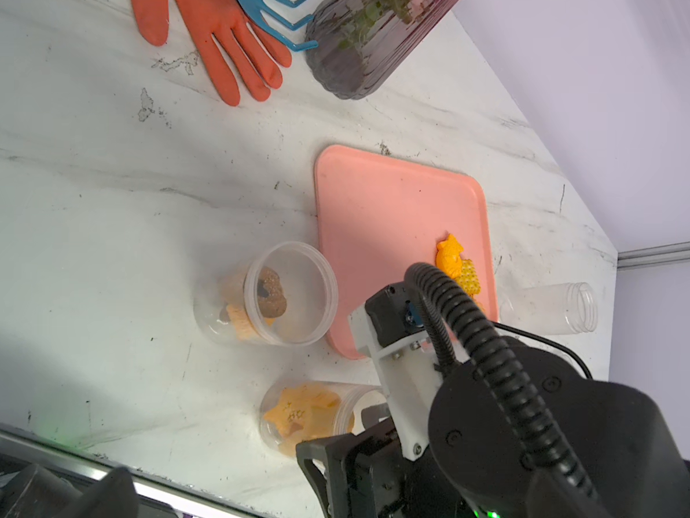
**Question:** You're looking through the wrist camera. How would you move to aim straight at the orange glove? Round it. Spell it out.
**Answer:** Twelve centimetres to the left, thirteen centimetres up

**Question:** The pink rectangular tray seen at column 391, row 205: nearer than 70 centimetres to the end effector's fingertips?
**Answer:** Yes

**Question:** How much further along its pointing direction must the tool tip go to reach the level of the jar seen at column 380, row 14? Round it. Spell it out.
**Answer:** Thirty-six centimetres

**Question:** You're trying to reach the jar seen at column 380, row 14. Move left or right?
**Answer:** Right

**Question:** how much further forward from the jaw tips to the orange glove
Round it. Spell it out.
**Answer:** Thirty-five centimetres

